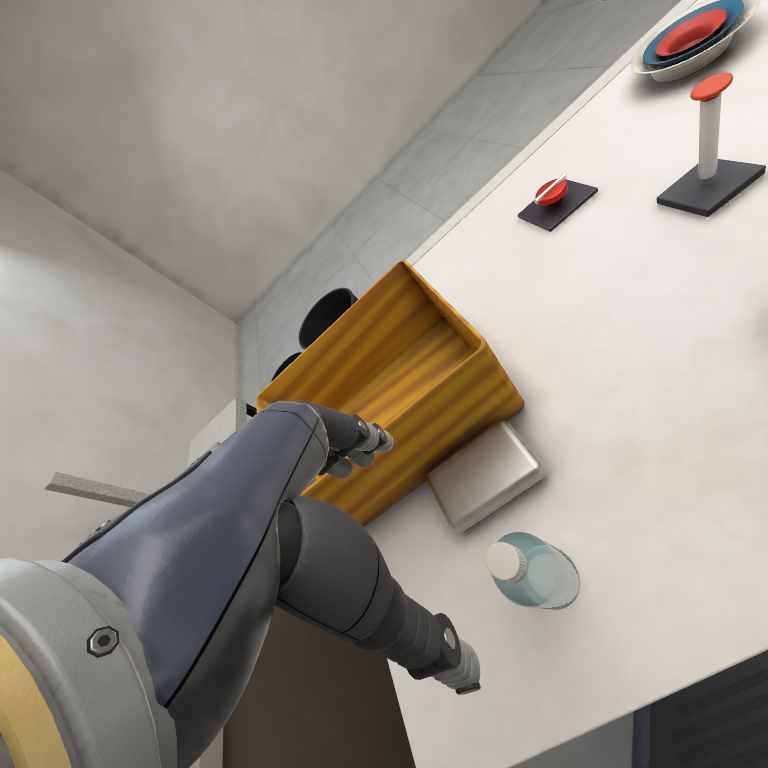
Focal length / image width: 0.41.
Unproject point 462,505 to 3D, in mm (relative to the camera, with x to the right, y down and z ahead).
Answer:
(99, 153, 427)

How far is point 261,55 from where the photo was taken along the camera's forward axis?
2527 mm

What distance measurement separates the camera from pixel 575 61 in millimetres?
2157

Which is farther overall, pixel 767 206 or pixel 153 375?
pixel 153 375

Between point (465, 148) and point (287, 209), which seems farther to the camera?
point (287, 209)

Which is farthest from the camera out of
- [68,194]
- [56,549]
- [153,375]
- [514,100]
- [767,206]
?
[68,194]

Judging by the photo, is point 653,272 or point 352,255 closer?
point 653,272

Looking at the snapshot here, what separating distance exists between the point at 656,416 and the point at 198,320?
3446mm

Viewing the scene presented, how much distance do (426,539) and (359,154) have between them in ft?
11.626

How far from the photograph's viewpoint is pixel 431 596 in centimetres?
42.7

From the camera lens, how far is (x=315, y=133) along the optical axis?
292.1cm

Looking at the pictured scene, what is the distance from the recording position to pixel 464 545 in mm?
432

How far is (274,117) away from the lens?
2770 millimetres

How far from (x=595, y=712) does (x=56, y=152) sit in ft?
13.018

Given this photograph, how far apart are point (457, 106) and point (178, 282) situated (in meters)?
3.024

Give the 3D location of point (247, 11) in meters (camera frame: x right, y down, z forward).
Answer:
(-0.958, -2.613, 2.372)

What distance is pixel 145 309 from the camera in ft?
8.585

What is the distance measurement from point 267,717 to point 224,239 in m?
3.508

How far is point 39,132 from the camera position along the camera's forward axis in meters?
2.420

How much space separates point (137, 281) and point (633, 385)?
342.4 centimetres

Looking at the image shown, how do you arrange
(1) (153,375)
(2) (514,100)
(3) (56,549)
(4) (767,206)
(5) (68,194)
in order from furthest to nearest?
1. (5) (68,194)
2. (2) (514,100)
3. (1) (153,375)
4. (3) (56,549)
5. (4) (767,206)

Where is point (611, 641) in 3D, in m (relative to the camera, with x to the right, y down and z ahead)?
(0.210, 0.238, 0.313)

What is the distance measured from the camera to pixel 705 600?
0.952 feet
